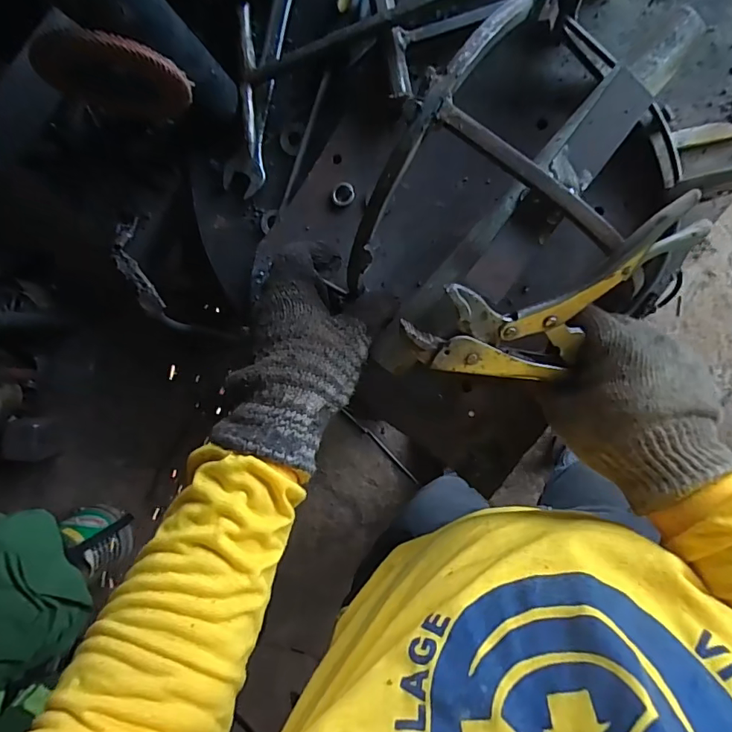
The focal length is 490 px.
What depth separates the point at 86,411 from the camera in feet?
4.488

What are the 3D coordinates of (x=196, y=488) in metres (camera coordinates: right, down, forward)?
(-0.100, 0.072, 0.287)

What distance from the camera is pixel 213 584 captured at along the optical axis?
0.276m

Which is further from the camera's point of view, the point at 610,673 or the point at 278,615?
the point at 278,615

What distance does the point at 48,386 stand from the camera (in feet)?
4.317

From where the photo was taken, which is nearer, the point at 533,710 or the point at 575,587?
the point at 533,710

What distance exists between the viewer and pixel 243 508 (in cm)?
28.4

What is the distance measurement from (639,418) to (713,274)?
1.055 meters

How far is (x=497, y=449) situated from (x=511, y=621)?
0.157 meters

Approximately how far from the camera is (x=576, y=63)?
0.365 m

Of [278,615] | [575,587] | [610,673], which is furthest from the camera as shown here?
[278,615]

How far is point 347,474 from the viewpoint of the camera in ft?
4.155

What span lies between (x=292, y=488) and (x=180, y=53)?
0.999ft

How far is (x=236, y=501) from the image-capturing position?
0.928 feet

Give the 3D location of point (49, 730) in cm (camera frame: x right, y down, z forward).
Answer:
(-15.3, 17.6, 23.5)

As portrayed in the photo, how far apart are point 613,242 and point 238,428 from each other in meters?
0.245

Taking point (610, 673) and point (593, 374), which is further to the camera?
point (593, 374)

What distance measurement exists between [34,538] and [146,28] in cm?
111.4

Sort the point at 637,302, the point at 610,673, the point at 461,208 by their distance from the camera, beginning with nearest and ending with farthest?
the point at 610,673 → the point at 637,302 → the point at 461,208

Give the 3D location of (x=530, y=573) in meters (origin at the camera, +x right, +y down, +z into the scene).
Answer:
(0.088, 0.111, 0.261)

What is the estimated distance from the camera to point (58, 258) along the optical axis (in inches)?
49.19

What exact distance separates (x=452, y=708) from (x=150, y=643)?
156mm

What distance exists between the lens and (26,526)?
1062 millimetres
